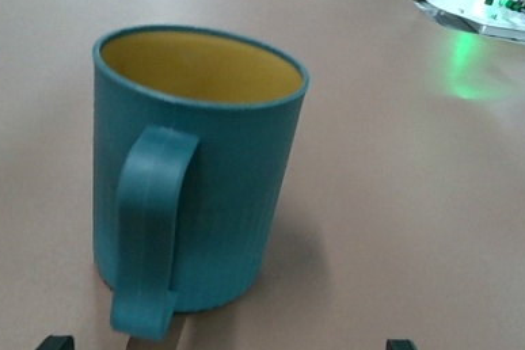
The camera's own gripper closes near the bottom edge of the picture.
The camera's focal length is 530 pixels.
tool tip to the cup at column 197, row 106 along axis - 0.009 m
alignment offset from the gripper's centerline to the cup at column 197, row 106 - Left: 0.011 m and up: 0.075 m
